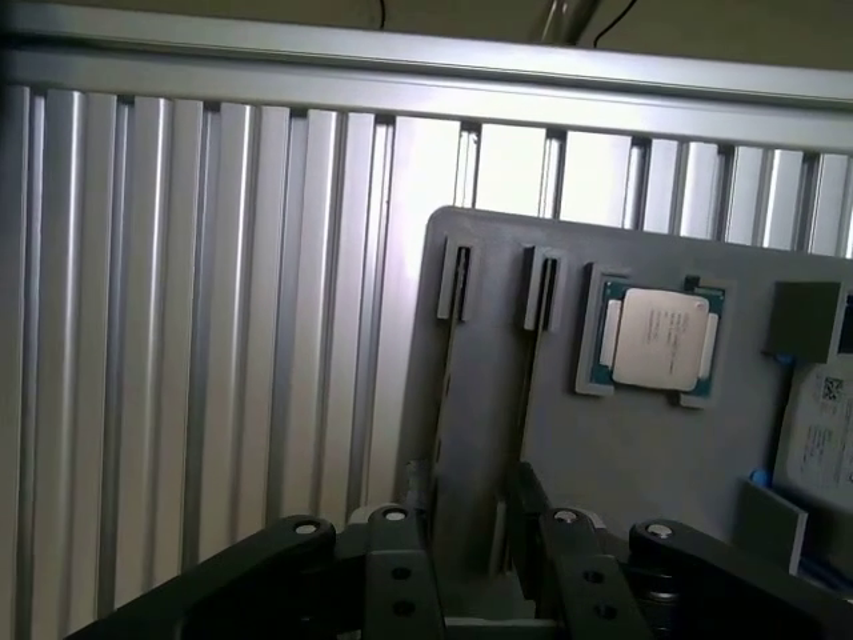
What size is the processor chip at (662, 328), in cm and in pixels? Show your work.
True span: about 4.2 cm
Endpoints: (654, 387), (669, 290)
Span in the image = sqrt((669 - 654)^2 + (387 - 290)^2) = 98 px
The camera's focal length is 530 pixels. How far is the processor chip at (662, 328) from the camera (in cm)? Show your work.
Distance = focal length * true span / span in the image = 530 * 4.2 / 98 = 22.7 cm
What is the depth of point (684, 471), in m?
0.243
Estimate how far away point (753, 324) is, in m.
0.239
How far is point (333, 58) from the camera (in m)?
0.235
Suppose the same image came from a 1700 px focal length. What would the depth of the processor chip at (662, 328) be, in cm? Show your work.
Distance = focal length * true span / span in the image = 1700 * 4.2 / 98 = 72.9 cm
